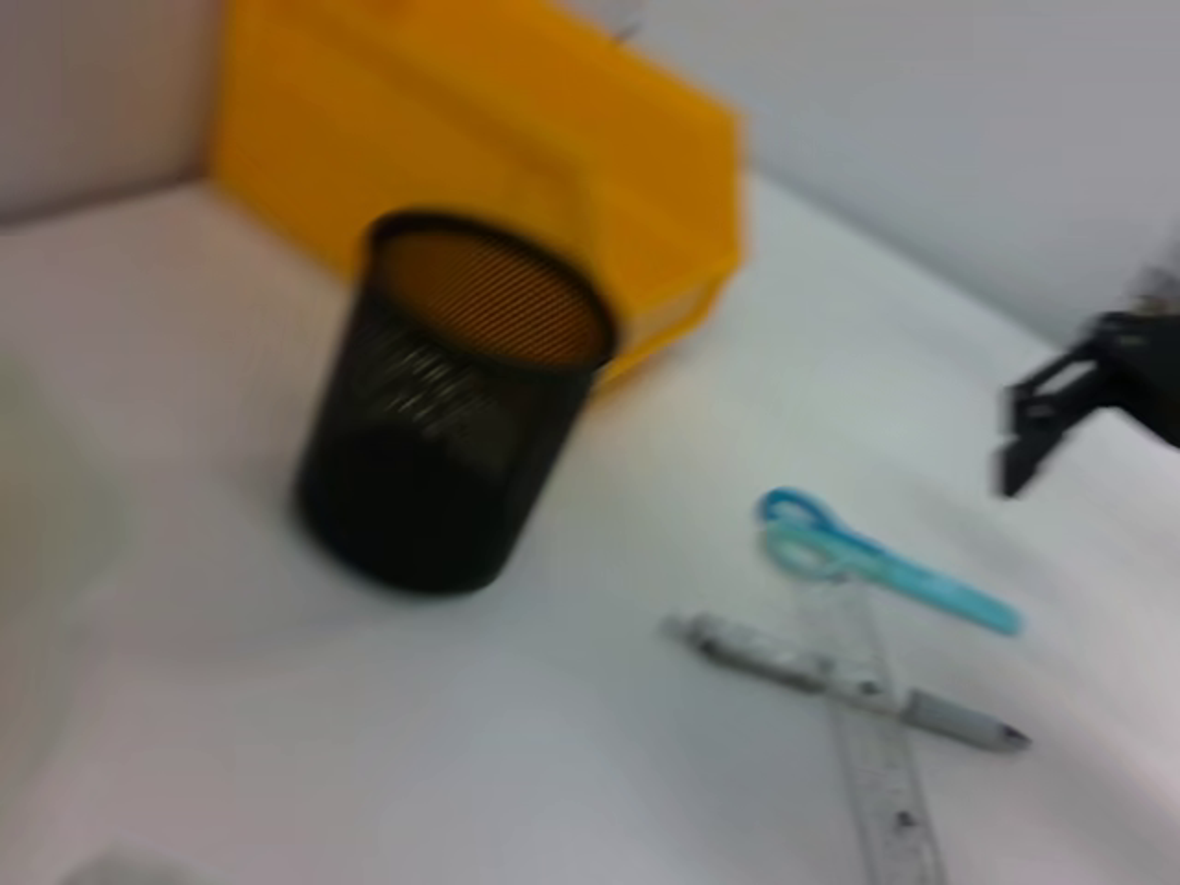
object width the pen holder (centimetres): 7.4
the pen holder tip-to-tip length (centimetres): 12.2
